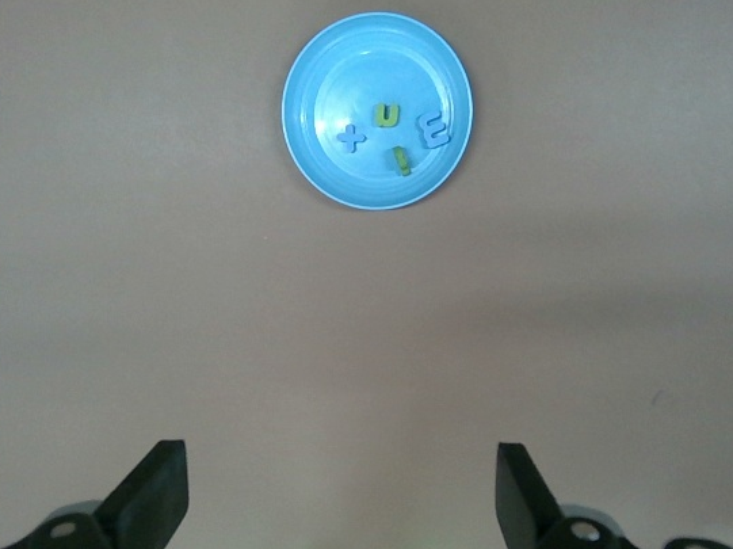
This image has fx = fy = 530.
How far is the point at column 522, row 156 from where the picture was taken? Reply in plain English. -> Roughly 0.570 m from the viewpoint.
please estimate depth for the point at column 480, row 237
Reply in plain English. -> Roughly 0.590 m.
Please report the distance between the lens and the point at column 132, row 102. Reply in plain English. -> I'd say 0.582 m.
